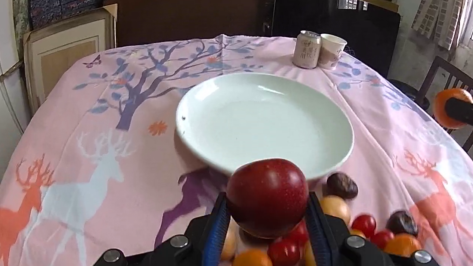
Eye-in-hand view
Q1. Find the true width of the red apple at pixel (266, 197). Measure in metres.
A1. 0.040 metres

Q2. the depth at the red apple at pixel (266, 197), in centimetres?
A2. 9.9 centimetres

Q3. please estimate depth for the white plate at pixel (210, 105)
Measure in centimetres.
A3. 36.3 centimetres

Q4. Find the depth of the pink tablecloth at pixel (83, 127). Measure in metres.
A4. 0.287 metres

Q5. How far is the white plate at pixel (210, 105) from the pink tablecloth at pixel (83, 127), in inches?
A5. 8.8 inches

